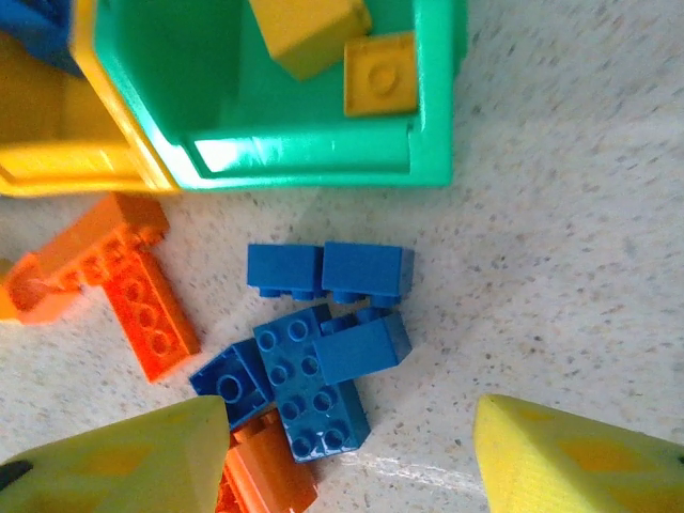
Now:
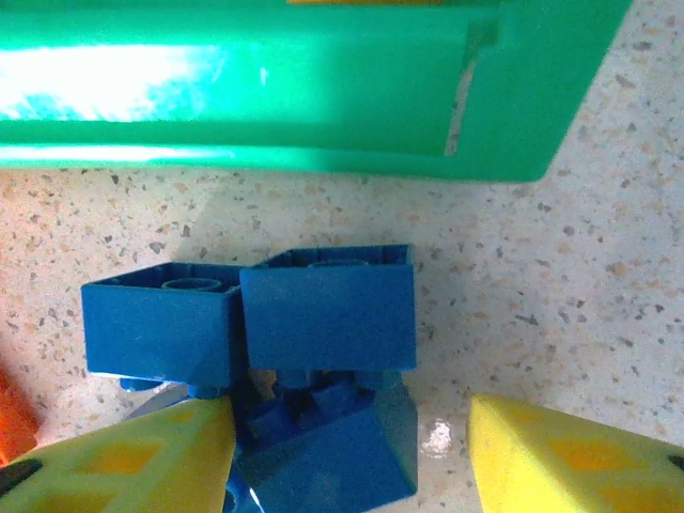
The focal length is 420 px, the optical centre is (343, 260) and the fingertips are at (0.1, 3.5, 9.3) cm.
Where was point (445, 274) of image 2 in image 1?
[428, 245]
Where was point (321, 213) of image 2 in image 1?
[362, 215]
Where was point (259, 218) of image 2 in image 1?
[330, 219]
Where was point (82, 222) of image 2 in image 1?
[236, 226]
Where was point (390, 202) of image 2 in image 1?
[397, 206]
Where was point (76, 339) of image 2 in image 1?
[226, 291]
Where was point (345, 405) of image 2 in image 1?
[370, 317]
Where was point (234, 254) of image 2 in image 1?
[316, 240]
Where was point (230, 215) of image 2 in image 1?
[314, 219]
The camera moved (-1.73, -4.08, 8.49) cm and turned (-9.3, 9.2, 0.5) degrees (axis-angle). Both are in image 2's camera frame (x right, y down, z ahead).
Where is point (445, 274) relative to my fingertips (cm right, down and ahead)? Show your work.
Same point in image 1: (428, 245)
Lens distortion: small
Corrected for the turn = (428, 245) rotated by (9.3, -9.2, -0.5) degrees = (360, 176)
Parallax in y = 176 - 274 = -98 px
Pixels from centre = 176 - 260 = -84 px
Depth = (focal length × move down - pixels from centre × move ahead) / parallax = (420 × (-4.08) - (-84) × 8.49) / (-98) = (-1713.6 - (-713.16)) / (-98) = -1000.44 / (-98) = 10.2 cm
Right of the camera = (x - centre x) × depth / focal length = (445 - 343) × 10.2 / 420 = 2.5 cm
Down from the camera = (y - centre y) × depth / focal length = (274 - 260) × 10.2 / 420 = 0.3 cm
From the fingertips = (right, down, depth) - fingertips = (2.5, 0.3, 10.2) - (0.1, 3.5, 9.3) = (2.4, -3.2, 0.9) cm
Is that point where the fingertips would close? no
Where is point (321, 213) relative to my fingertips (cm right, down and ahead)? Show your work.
Same point in image 1: (362, 215)
Lens distortion: small
Corrected for the turn = (362, 215) rotated by (9.3, -9.2, -0.5) degrees = (293, 144)
Parallax in y = 144 - 213 = -69 px
Pixels from centre = 144 - 260 = -116 px
Depth = (focal length × move down - pixels from centre × move ahead) / parallax = (420 × (-4.08) - (-116) × 8.49) / (-69) = (-1713.6 - (-984.84)) / (-69) = -728.76 / (-69) = 10.6 cm
Right of the camera = (x - centre x) × depth / focal length = (321 - 343) × 10.6 / 420 = -0.6 cm
Down from the camera = (y - centre y) × depth / focal length = (213 - 260) × 10.6 / 420 = -1.2 cm
From the fingertips = (right, down, depth) - fingertips = (-0.6, -1.2, 10.6) - (0.1, 3.5, 9.3) = (-0.7, -4.7, 1.3) cm
Is that point where the fingertips would close? no
